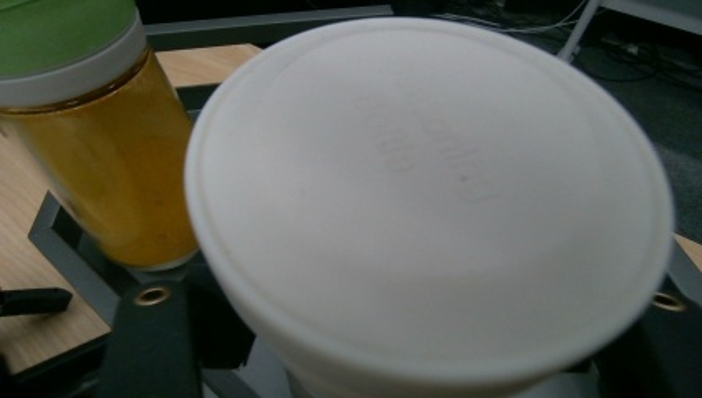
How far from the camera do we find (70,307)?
0.309 m

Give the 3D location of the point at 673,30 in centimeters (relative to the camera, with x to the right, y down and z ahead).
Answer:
(165.8, -86.3, 184.3)

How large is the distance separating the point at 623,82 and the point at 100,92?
2.227 metres

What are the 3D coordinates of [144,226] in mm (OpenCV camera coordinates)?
(-93, 13, 162)

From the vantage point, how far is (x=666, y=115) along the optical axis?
1.598m

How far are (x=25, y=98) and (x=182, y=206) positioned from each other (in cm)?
7.0

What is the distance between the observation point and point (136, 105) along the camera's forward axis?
0.133 metres

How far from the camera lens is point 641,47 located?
1.922 m

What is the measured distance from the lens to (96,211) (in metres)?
0.152

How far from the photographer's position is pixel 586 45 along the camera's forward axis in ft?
6.384

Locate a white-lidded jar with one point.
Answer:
[431,199]

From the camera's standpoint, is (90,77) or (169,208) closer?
(90,77)

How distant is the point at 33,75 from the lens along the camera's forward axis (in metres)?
0.107

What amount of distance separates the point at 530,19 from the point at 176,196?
8.783ft

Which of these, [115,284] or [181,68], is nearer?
[115,284]

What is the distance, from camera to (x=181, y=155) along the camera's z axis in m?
0.159

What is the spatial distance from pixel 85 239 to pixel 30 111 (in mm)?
108
